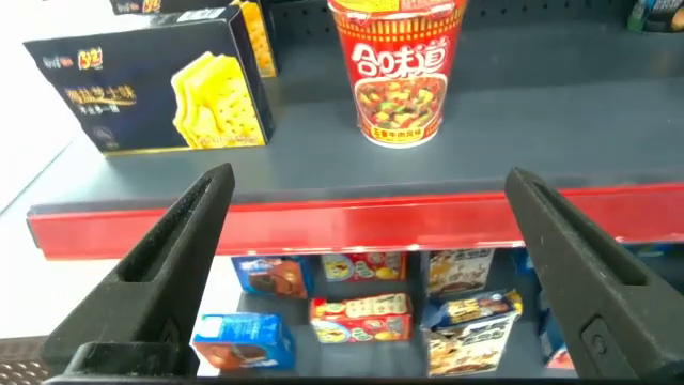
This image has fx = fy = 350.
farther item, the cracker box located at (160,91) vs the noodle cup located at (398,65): The cracker box.
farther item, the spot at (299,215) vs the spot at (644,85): The spot at (644,85).
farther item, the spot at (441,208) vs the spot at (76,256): The spot at (76,256).
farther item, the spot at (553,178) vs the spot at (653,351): The spot at (553,178).
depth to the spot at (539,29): 39.9 cm.
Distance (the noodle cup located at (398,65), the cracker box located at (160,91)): 18.0 cm.
